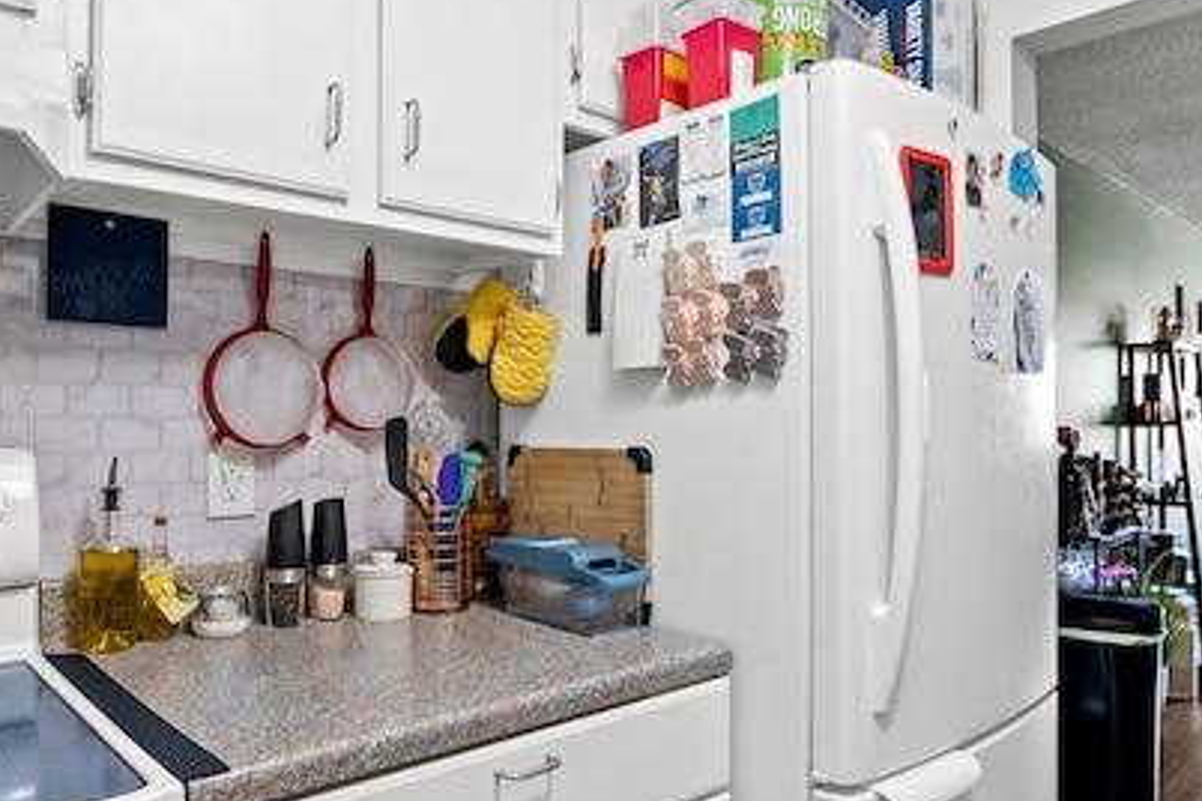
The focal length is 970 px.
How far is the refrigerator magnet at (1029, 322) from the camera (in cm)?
167.2
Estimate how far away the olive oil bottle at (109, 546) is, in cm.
140.6
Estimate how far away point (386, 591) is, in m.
1.630
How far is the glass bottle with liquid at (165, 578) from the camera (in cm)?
145.3
